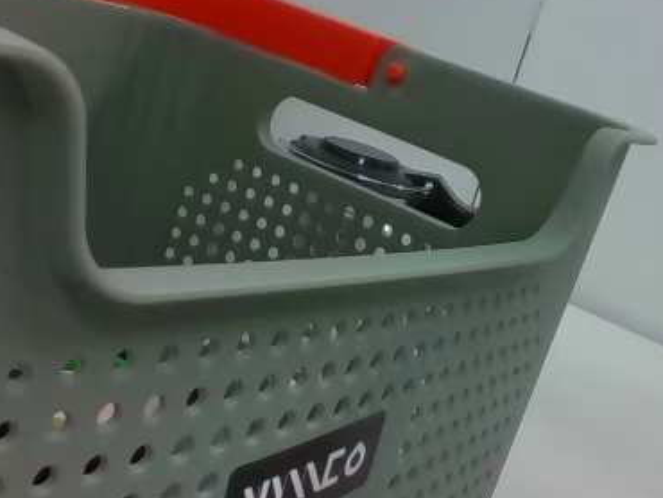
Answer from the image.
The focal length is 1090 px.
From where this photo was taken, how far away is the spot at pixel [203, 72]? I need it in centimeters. About 49.3 cm from the camera.
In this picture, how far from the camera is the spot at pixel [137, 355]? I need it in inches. I'd say 7.6 in.
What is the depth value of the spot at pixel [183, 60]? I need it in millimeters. Its depth is about 493 mm.
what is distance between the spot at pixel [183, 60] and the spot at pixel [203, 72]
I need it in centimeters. Looks like 1.0 cm.
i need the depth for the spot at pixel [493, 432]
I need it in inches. The spot at pixel [493, 432] sits about 14.1 in away.
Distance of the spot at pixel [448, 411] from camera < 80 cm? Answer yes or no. Yes
